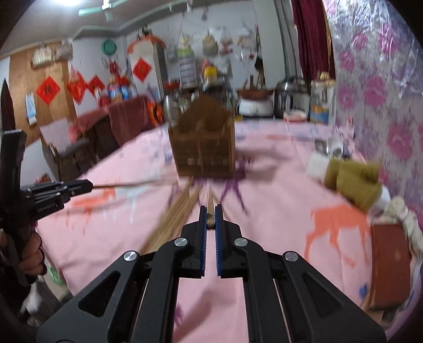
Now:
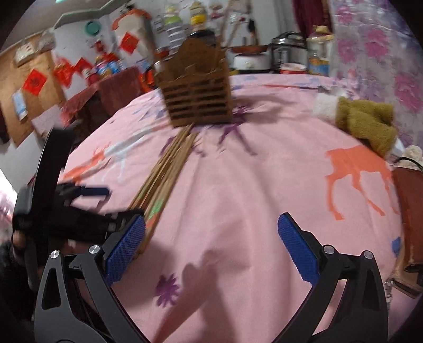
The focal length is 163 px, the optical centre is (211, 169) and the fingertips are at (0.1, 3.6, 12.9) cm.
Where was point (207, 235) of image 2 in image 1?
[206, 277]
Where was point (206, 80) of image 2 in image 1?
[213, 139]
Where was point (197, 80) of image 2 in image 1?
[205, 137]
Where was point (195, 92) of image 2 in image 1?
[202, 148]
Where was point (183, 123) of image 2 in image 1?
[188, 173]
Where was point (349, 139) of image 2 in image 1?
[334, 199]
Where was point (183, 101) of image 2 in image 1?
[191, 154]
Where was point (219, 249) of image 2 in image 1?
[214, 288]
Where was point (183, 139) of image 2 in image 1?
[189, 191]
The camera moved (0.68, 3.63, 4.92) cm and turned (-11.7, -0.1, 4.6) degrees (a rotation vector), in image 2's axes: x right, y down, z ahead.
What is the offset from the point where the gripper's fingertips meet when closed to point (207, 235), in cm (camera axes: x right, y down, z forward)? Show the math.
Same point in image 1: (206, 277)
Lens distortion: too large to triangulate
Estimated depth: about 15.6 cm
Right of the camera: about -0.4 cm
Down from the camera: about 6.7 cm
From the fingertips = (right, down, depth) - fingertips = (-0.4, 6.7, 15.6) - (0.1, 3.6, 12.9) = (-0.5, 3.1, 2.7) cm
Would the fingertips close on that exact spot? no
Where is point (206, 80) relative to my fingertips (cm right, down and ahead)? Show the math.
Same point in image 1: (213, 139)
Lens distortion: too large to triangulate
Estimated depth: about 27.7 cm
Right of the camera: about -1.0 cm
Down from the camera: about -16.8 cm
From the fingertips = (right, down, depth) - fingertips = (-1.0, -16.8, 27.7) - (0.1, 3.6, 12.9) = (-1.1, -20.4, 14.8) cm
Would the fingertips close on that exact spot? no
